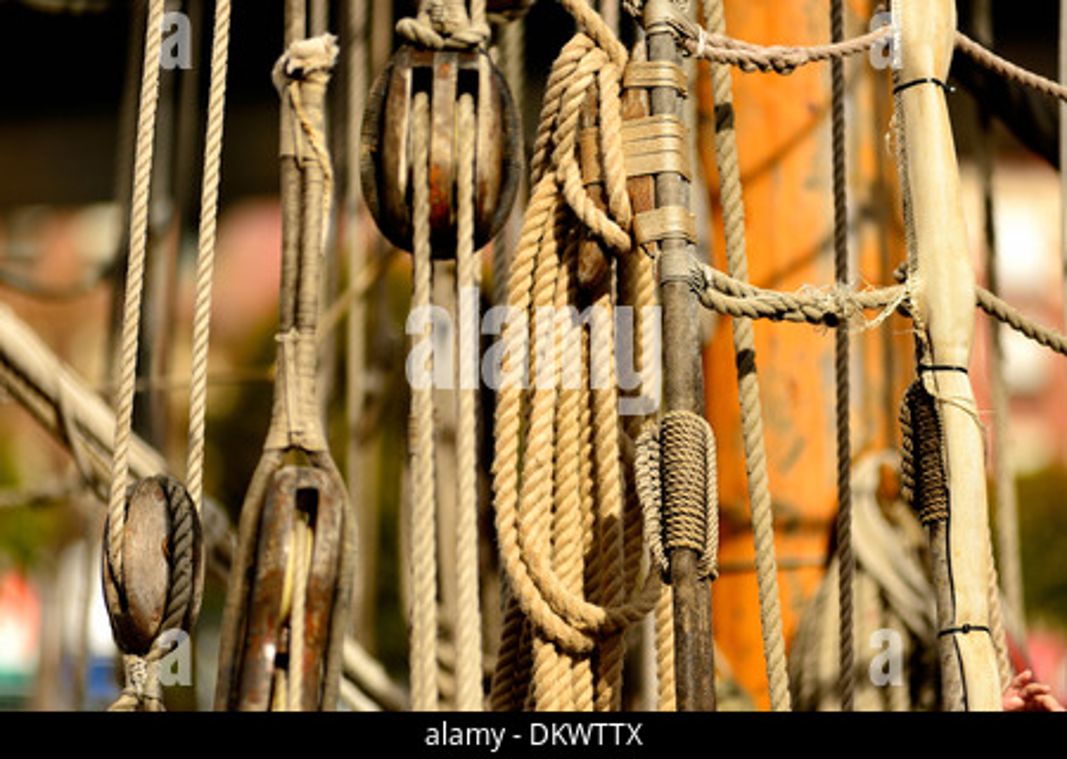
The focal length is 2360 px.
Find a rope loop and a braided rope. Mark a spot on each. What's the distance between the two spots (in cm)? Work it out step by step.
Rope loop: at (679, 489), depth ≈ 208.4 cm
Braided rope: at (420, 449), depth ≈ 215.6 cm
Offset across the image ≈ 23.4 cm
Depth offset = 215.6 − 208.4 = 7.2 cm
Total distance = √(offset across the image² + depth offset²) = √(23.4² + 7.2²) = 24.5 cm
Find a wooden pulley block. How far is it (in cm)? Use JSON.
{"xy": [285, 577], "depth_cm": 211.9}
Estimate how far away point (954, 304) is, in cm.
215.9
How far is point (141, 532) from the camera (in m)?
2.163
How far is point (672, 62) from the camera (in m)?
2.218
